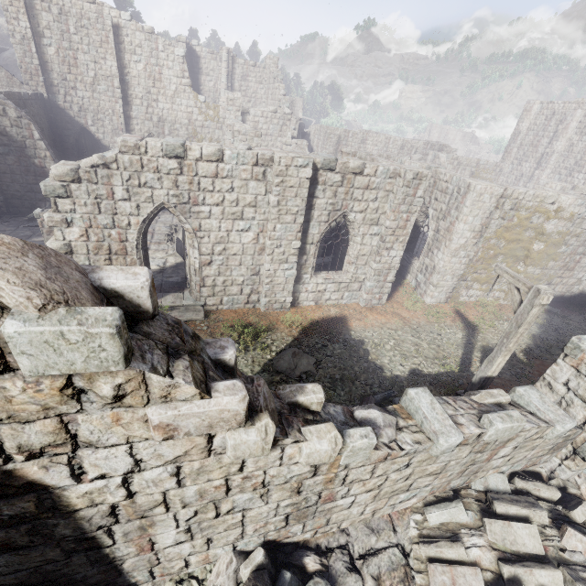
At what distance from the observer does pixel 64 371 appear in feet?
5.64

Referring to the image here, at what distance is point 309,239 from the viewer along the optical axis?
39.5 ft

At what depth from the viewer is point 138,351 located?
203 centimetres

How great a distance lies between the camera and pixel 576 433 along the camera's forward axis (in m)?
5.17

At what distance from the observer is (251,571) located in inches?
148

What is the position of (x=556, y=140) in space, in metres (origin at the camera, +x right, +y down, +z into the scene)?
(25.00, -14.48, 27.83)

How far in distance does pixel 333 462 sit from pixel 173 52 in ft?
98.1

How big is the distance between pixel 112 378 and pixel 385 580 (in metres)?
5.00

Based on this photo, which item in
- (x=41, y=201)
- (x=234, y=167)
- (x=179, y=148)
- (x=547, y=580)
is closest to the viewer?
(x=547, y=580)

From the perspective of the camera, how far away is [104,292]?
2092 millimetres

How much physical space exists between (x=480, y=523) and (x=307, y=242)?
9.70m

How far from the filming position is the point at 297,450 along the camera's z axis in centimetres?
304

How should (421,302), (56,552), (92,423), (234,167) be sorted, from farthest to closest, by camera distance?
(421,302), (234,167), (56,552), (92,423)

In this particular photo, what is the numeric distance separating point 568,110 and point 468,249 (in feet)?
86.5

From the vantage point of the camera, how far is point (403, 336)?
41.4 ft

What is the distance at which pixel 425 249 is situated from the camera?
16.1 meters

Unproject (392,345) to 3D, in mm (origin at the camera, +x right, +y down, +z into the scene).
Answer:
(4058, 2151, 11969)

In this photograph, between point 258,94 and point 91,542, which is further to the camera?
point 258,94

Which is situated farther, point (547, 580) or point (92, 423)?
point (547, 580)

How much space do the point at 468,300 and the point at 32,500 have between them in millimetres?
18237

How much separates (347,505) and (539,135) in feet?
131

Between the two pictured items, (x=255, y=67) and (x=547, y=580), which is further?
(x=255, y=67)

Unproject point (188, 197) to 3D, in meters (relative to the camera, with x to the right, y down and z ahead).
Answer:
(-3.56, -3.25, 9.95)
